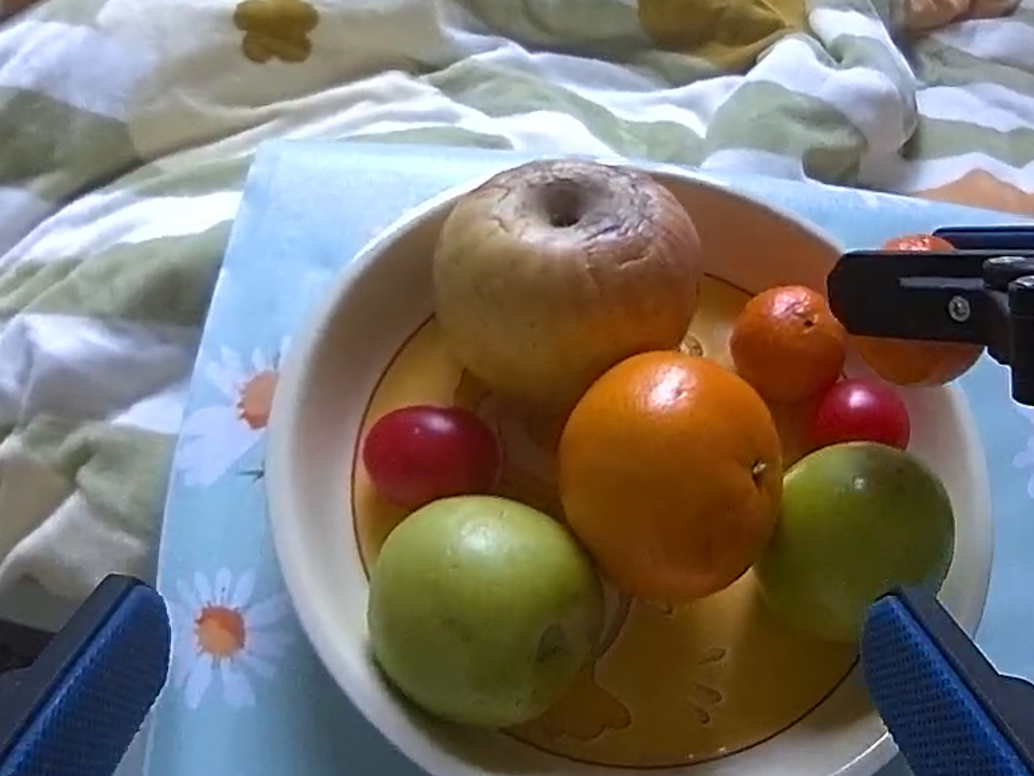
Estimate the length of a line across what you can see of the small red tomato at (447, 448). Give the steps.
Real size ≈ 3.5 cm
Endpoints: (364, 467), (496, 438)
Apparent size = √((496 - 364)² + (467 - 438)²) = 135 px
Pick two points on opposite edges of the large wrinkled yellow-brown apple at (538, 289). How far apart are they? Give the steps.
Real size ≈ 7.0 cm
Endpoints: (448, 344), (679, 204)
Apparent size = √((679 - 448)² + (344 - 204)²) = 270 px
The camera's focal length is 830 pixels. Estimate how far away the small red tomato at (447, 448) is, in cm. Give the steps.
Depth = focal length · real size / apparent size = 830 · 3.5 / 135 = 21.5 cm
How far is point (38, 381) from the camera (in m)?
0.414
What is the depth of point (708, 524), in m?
0.170
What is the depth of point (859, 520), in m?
0.181
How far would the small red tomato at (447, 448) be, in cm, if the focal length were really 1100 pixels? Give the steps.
Depth = focal length · real size / apparent size = 1100 · 3.5 / 135 = 28.5 cm
